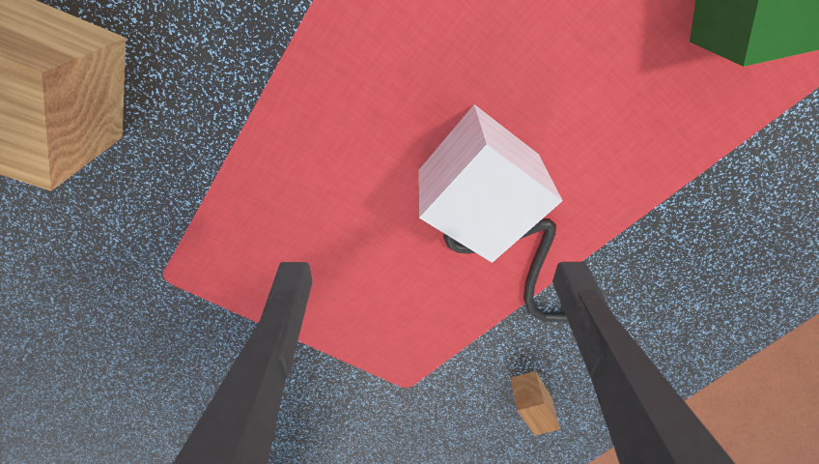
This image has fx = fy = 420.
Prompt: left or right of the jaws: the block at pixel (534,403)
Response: right

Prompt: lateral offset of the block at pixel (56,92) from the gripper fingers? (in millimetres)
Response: left by 145 mm

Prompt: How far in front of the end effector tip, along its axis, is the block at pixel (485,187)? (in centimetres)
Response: 5.5 cm

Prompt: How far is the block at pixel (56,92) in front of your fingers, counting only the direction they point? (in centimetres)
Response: 5.9 cm

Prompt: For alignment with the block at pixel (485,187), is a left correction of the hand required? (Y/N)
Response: N

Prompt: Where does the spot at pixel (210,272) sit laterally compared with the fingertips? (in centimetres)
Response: left by 14.3 cm

